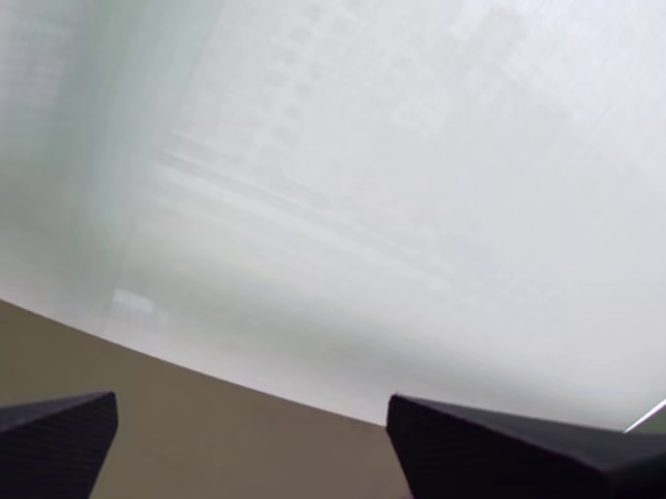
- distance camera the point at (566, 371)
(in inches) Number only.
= 29
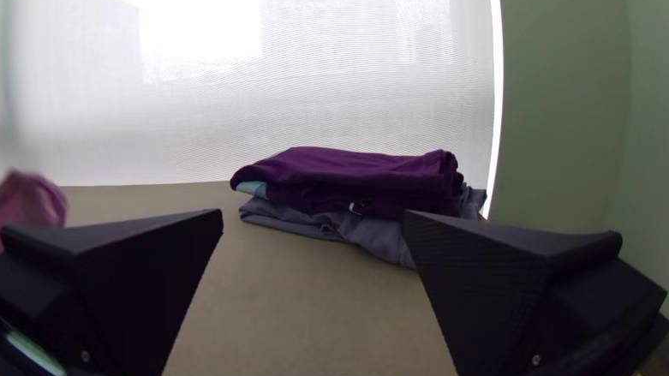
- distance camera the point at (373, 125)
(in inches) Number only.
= 24
